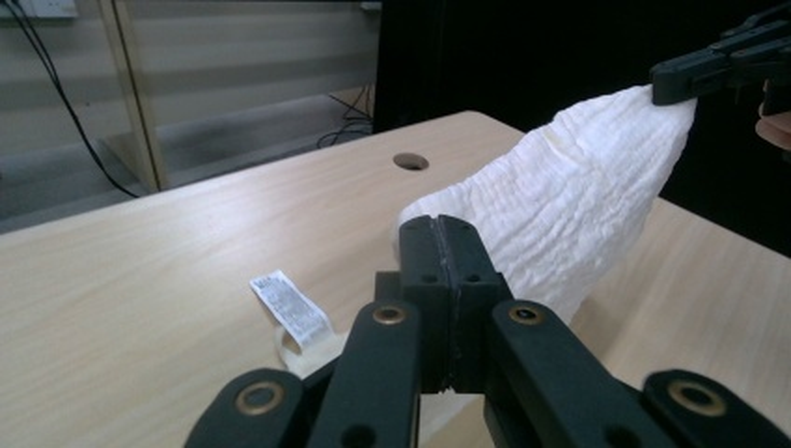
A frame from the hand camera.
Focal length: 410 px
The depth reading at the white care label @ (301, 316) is 323 mm.
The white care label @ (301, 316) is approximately 27 mm in width.
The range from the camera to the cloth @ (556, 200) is 208 mm.
